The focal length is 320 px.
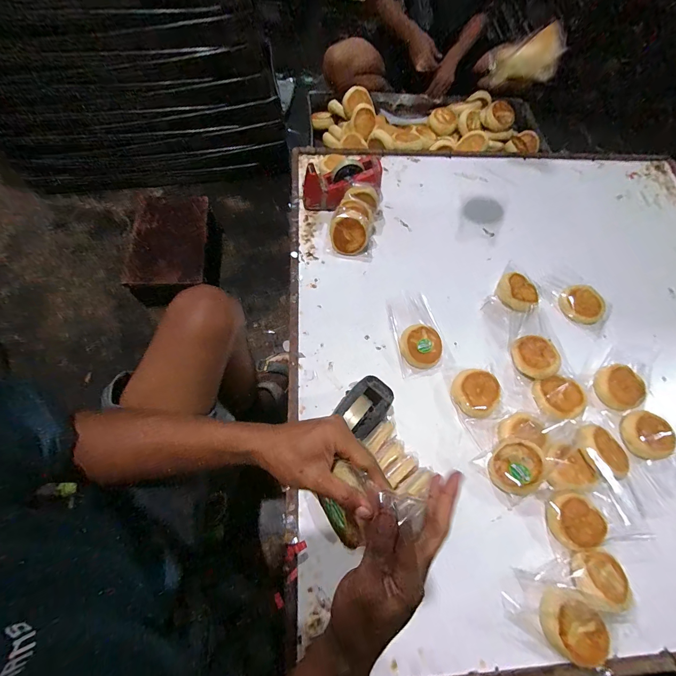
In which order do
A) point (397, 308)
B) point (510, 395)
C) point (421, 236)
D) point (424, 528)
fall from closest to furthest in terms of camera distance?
point (424, 528), point (510, 395), point (397, 308), point (421, 236)

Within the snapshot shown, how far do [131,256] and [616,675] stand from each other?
1.453 metres

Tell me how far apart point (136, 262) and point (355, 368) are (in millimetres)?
825

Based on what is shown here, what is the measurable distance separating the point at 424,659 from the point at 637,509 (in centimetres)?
47.1

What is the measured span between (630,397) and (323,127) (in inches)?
46.11

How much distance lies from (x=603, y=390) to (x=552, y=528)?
1.034 ft

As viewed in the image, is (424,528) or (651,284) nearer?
(424,528)

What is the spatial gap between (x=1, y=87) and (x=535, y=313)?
1332mm

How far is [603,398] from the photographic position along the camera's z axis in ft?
2.246

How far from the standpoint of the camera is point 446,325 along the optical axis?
777mm

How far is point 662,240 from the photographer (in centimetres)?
91.3

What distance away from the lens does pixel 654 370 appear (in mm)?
741

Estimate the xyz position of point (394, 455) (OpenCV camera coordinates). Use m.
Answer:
(0.099, 0.204, 0.557)

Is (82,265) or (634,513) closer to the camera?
(634,513)

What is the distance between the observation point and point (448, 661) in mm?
501

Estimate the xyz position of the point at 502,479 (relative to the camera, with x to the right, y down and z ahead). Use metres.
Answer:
(0.303, 0.261, 0.593)

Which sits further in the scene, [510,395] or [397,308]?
[397,308]

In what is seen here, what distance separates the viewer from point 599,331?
769 mm

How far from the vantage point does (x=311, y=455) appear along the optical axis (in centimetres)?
31.6

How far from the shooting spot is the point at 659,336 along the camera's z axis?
0.787 m

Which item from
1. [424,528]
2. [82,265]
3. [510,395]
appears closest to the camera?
[424,528]

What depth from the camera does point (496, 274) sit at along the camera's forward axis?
824 millimetres

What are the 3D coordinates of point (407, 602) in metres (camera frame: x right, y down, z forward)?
(0.060, 0.227, 0.275)
